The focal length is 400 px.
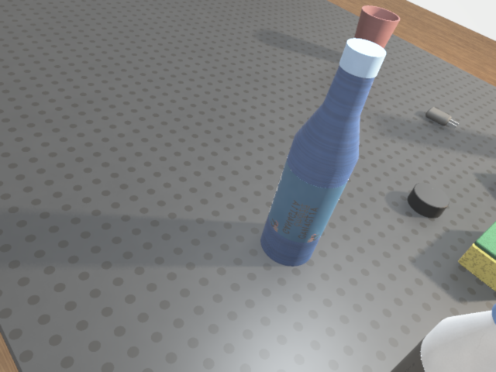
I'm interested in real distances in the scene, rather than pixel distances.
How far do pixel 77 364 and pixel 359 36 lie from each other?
2.519ft

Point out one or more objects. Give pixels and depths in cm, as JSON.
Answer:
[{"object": "cylinder", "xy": [428, 200], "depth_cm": 52.7}, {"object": "bottle", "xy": [321, 160], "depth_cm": 33.6}]

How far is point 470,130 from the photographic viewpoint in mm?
748

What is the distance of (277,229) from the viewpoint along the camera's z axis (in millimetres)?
405

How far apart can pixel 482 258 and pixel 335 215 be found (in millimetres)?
170

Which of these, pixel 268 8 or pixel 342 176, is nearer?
pixel 342 176

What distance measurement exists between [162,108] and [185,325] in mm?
351

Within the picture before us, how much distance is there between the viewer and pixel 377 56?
29.0 cm

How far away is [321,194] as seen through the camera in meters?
0.358

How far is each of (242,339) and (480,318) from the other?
0.195 meters

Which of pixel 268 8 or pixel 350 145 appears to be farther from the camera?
pixel 268 8

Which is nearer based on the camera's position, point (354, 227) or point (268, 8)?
point (354, 227)

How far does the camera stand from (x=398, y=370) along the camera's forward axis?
289 millimetres

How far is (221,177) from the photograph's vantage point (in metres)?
0.512

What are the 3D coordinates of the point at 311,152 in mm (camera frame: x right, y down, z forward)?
(54, -28, 338)

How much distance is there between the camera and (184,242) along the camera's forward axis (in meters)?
0.425

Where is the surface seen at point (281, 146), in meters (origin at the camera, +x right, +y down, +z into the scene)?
(0.049, -0.059, 0.590)

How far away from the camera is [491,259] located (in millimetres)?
450
